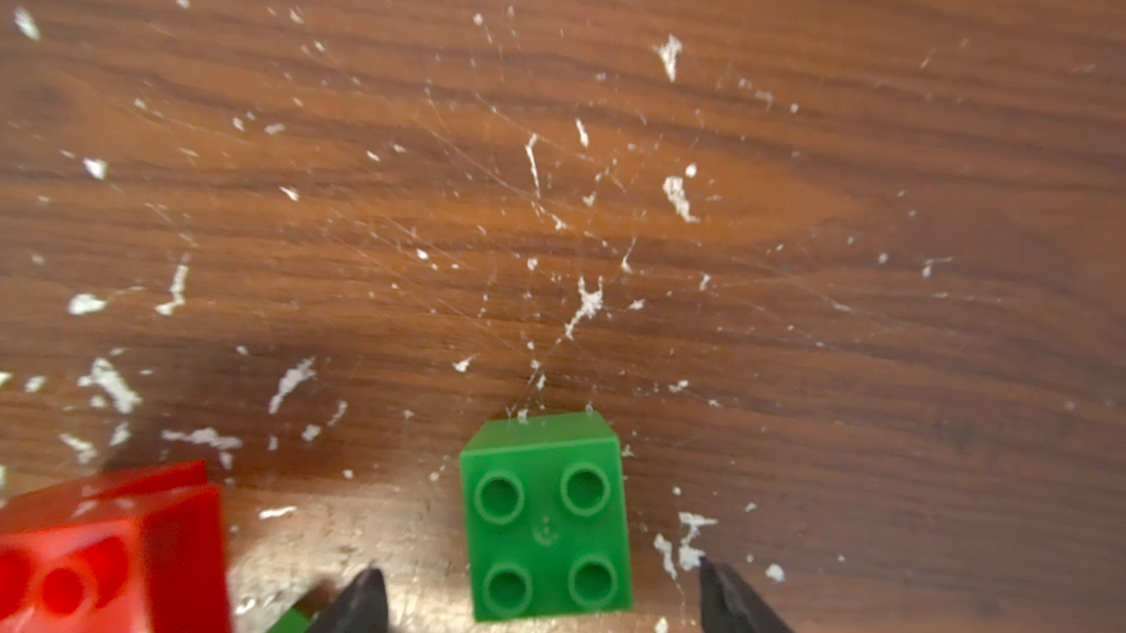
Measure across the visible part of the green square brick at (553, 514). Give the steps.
Real size ≈ 3.0 cm
Edge pixels: (465, 523), (625, 508)
Apparent size = √((625 − 465)² + (523 − 508)²) = 161 px
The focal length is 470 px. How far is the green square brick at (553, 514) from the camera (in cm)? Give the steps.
Distance from the camera = focal length × real size / apparent size = 470 × 3.0 / 161 = 8.8 cm
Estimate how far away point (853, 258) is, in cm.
12.6
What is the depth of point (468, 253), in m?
0.129
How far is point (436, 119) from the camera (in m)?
0.131
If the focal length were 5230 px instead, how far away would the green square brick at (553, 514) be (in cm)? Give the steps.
Distance from the camera = focal length × real size / apparent size = 5230 × 3.0 / 161 = 97.5 cm
